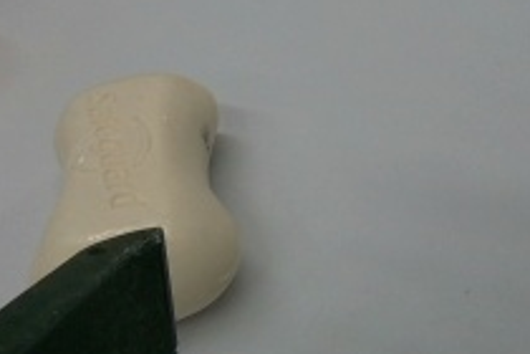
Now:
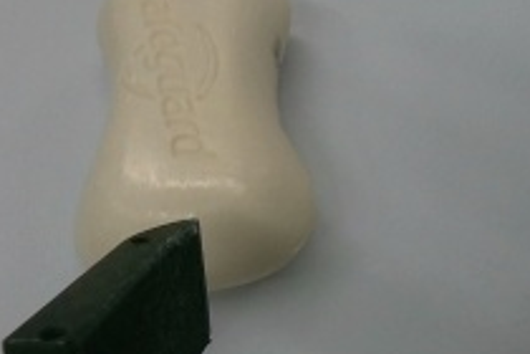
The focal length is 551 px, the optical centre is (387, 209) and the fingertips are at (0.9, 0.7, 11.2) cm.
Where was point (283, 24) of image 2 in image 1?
[212, 116]
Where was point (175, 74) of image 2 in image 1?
[115, 153]
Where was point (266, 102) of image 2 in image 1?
[194, 168]
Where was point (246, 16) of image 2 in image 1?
[176, 109]
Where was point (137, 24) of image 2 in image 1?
[85, 123]
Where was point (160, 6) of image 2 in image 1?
[104, 109]
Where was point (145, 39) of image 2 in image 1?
[91, 132]
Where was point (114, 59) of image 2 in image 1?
[66, 152]
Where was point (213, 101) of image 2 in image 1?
[146, 167]
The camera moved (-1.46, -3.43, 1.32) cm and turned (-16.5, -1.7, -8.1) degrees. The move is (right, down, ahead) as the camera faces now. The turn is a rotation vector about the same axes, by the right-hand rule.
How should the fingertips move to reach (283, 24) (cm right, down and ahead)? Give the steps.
Same point in image 1: (212, 116)
Lens distortion: small
With the camera's turn undone = (212, 116) rotated by (16.5, 1.7, 8.1) degrees = (241, -85)
Shift in y = -85 - 24 = -109 px
Pixels from centre = -85 - 209 = -294 px
Depth = (focal length * move down - pixels from centre * move ahead) / shift = (551 * (-3.43) - (-294) * 1.32) / (-109) = (-1889.93 - (-388.08)) / (-109) = -1501.85 / (-109) = 13.8 cm
Right of the camera = (x - centre x) * depth / focal length = (283 - 387) * 13.8 / 551 = -2.6 cm
Down from the camera = (y - centre y) * depth / focal length = (24 - 209) * 13.8 / 551 = -4.6 cm
From the fingertips = (right, down, depth) - fingertips = (-2.6, -4.6, 13.8) - (0.9, 0.7, 11.2) = (-3.5, -5.3, 2.6) cm
Between the fingers? no
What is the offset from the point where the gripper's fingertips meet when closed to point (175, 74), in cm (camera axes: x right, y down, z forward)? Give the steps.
Same point in image 1: (115, 153)
Lens distortion: small
With the camera's turn undone = (115, 153) rotated by (16.5, 1.7, 8.1) degrees = (136, -55)
Shift in y = -55 - 74 = -129 px
Pixels from centre = -55 - 209 = -264 px
Depth = (focal length * move down - pixels from centre * move ahead) / shift = (551 * (-3.43) - (-264) * 1.32) / (-129) = (-1889.93 - (-348.48)) / (-129) = -1541.45 / (-129) = 11.9 cm
Right of the camera = (x - centre x) * depth / focal length = (175 - 387) * 11.9 / 551 = -4.6 cm
Down from the camera = (y - centre y) * depth / focal length = (74 - 209) * 11.9 / 551 = -2.9 cm
From the fingertips = (right, down, depth) - fingertips = (-4.6, -2.9, 11.9) - (0.9, 0.7, 11.2) = (-5.5, -3.6, 0.7) cm
Between the fingers? no
